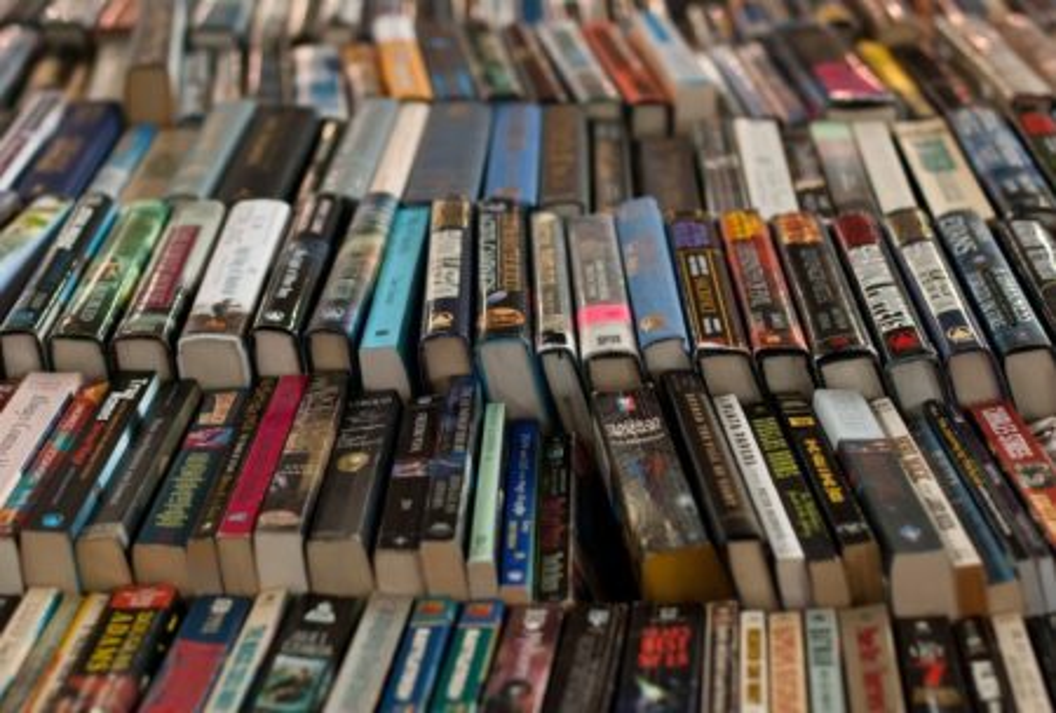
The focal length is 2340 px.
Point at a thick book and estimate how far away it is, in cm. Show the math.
Location: (719, 486)
Edge pixels: (677, 371), (761, 606)
Size in the image = sqrt((761 - 677)**2 + (606 - 371)**2) = 250 px
Actual size ~ 15.2 cm
Distance = focal length * actual size / size in the image = 2340 * 15.2 / 250 = 142.3 cm
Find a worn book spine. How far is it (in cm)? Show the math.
Location: (343, 280)
Edge pixels: (317, 367), (371, 193)
Size in the image = sqrt((371 - 317)**2 + (367 - 193)**2) = 182 px
Actual size ~ 12.3 cm
Distance = focal length * actual size / size in the image = 2340 * 12.3 / 182 = 158.1 cm
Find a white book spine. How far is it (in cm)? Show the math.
Location: (928, 489)
Edge pixels: (878, 399), (970, 566)
Size in the image = sqrt((970 - 878)**2 + (566 - 399)**2) = 191 px
Actual size ~ 11.5 cm
Distance = focal length * actual size / size in the image = 2340 * 11.5 / 191 = 140.9 cm
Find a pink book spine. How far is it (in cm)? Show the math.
Location: (264, 458)
Edge pixels: (231, 535), (296, 376)
Size in the image = sqrt((296 - 231)**2 + (535 - 376)**2) = 172 px
Actual size ~ 10.9 cm
Distance = focal length * actual size / size in the image = 2340 * 10.9 / 172 = 148.3 cm
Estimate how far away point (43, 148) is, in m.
1.838
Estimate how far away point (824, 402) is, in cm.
150.1
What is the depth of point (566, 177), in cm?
176.5
